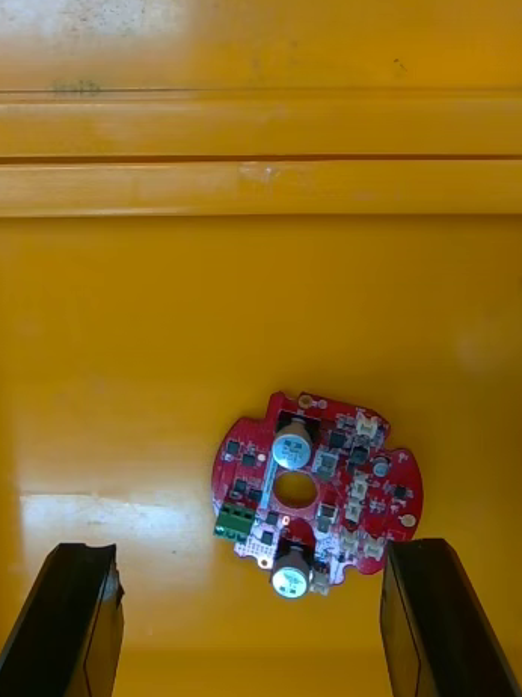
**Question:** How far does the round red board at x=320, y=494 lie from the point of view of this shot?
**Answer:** roughly 0.262 metres

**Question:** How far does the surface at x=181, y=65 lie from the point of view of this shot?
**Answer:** roughly 0.207 metres

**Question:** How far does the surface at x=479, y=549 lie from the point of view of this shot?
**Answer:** roughly 0.288 metres

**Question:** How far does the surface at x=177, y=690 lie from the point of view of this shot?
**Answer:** roughly 0.323 metres

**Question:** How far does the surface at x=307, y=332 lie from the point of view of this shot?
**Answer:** roughly 0.247 metres

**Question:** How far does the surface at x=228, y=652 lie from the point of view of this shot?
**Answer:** roughly 0.313 metres

